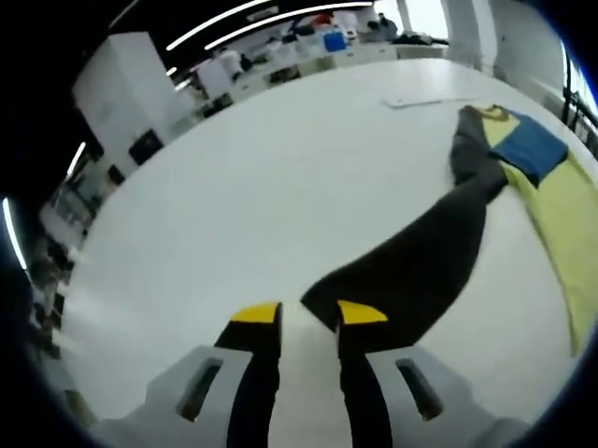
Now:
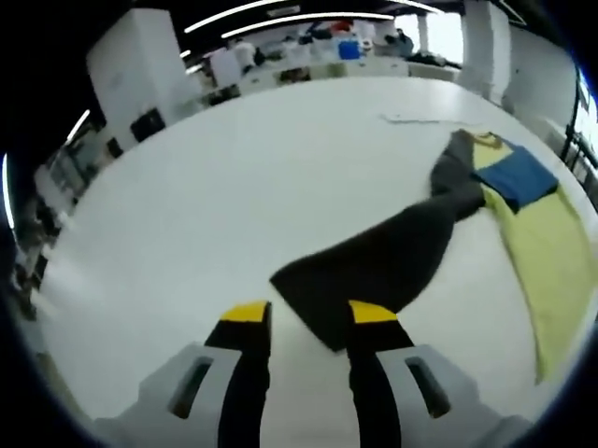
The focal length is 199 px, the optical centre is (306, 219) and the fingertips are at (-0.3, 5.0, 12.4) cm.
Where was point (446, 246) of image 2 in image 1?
[482, 233]
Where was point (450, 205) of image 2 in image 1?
[479, 190]
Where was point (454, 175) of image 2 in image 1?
[473, 156]
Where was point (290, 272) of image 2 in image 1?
[326, 284]
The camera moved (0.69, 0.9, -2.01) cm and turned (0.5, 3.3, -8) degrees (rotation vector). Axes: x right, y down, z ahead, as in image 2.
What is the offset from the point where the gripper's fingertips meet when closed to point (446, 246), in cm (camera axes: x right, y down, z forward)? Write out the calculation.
Match in image 1: (482, 233)
Lens distortion: too large to triangulate
Estimated depth ~ 14.4 cm
Right of the camera ~ 12.4 cm
Down from the camera ~ 2.5 cm
Offset = (right, down, depth) - fingertips = (12.4, 2.5, 14.4) - (-0.3, 5.0, 12.4) = (12.7, -2.5, 2.0) cm
Between the fingers? no
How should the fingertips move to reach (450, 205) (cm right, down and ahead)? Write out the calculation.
Match in image 1: (479, 190)
Lens distortion: too large to triangulate
Estimated depth ~ 15.6 cm
Right of the camera ~ 14.0 cm
Down from the camera ~ -1.3 cm
Offset = (right, down, depth) - fingertips = (14.0, -1.3, 15.6) - (-0.3, 5.0, 12.4) = (14.3, -6.3, 3.2) cm
Between the fingers? no
